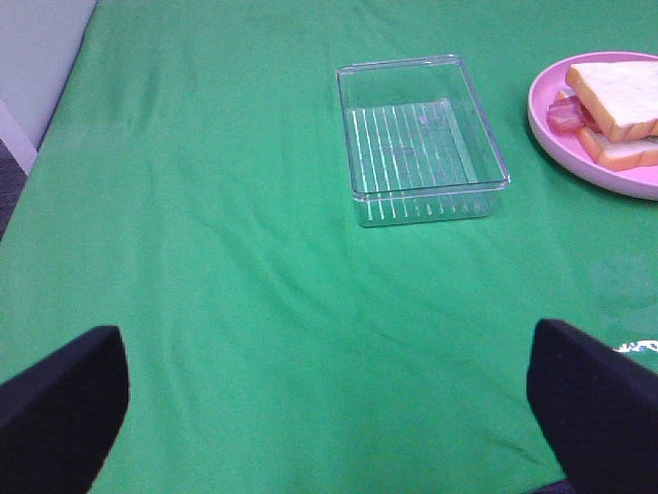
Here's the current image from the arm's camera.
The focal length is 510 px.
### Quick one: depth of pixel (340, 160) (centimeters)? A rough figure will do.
Looks like 52 cm.

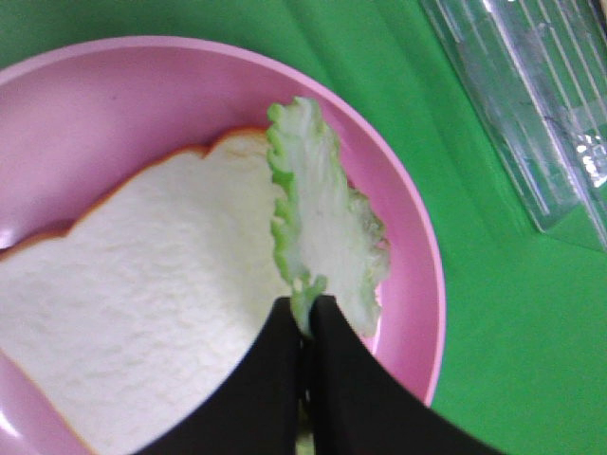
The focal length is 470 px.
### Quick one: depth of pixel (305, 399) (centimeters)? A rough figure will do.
Looks like 11 cm.

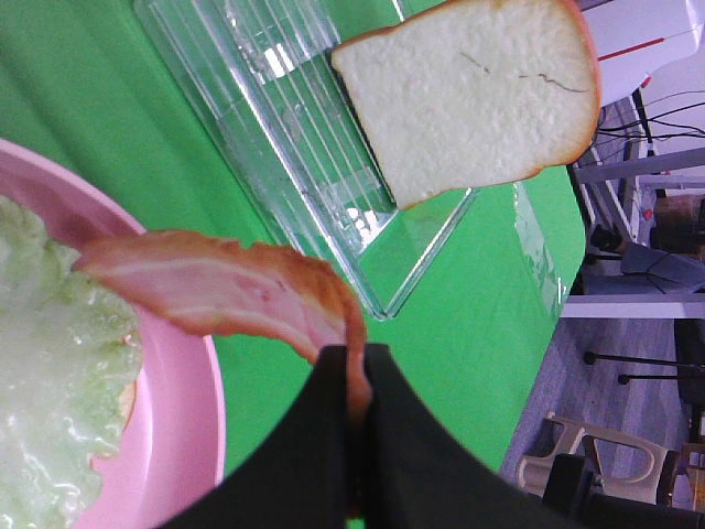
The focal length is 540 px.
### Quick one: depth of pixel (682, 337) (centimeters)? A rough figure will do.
Looks like 340 cm.

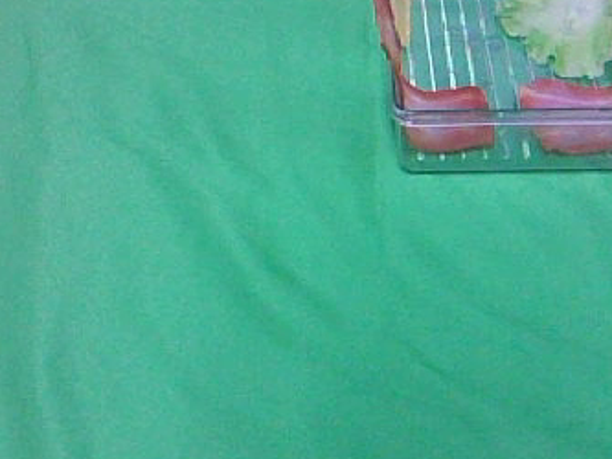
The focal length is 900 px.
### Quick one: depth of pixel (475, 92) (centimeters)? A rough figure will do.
Looks like 44 cm.

